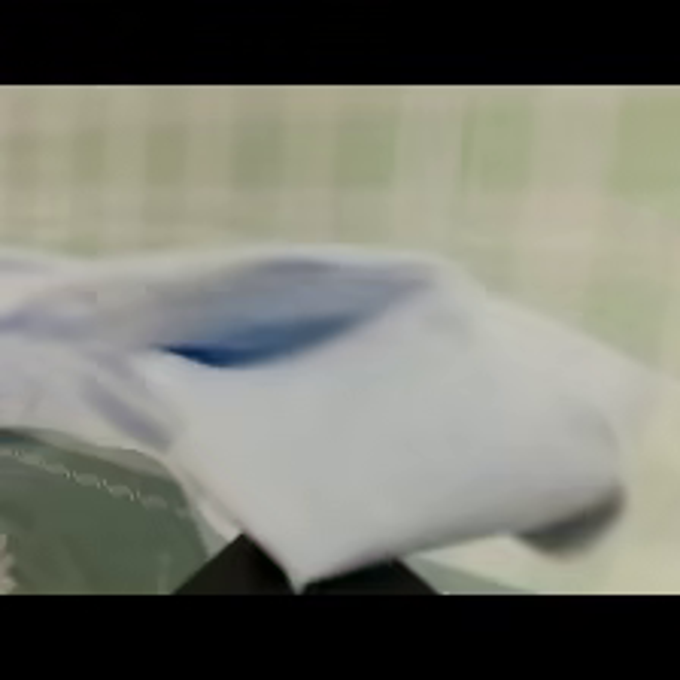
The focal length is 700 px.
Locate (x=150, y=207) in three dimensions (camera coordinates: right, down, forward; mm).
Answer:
(-102, -120, 492)

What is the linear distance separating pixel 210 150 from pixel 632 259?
0.873 ft

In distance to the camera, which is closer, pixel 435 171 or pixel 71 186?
pixel 435 171

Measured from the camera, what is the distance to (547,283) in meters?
0.357

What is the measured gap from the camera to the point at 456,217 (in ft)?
1.236

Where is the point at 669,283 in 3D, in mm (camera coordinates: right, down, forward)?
(176, -44, 329)

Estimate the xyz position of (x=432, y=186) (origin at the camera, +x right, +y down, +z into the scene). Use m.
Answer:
(0.075, -0.105, 0.381)

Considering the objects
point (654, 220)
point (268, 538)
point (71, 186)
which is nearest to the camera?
point (268, 538)

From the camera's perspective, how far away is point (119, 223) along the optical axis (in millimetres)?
509

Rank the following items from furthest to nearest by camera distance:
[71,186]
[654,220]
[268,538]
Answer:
[71,186], [654,220], [268,538]

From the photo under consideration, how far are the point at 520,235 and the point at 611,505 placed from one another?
5.71 inches

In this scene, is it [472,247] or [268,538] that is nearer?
[268,538]

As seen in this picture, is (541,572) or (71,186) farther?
(71,186)

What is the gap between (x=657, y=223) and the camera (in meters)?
0.327

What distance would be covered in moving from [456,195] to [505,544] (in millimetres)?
191

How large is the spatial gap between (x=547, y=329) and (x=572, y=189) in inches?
2.74

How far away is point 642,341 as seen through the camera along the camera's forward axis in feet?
1.110

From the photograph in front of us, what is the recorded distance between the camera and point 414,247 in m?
0.391

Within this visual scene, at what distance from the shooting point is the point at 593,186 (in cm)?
33.9

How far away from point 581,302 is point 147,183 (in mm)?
302

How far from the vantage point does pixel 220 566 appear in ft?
0.469

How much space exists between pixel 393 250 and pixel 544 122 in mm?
101

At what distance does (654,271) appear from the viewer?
33.1 centimetres
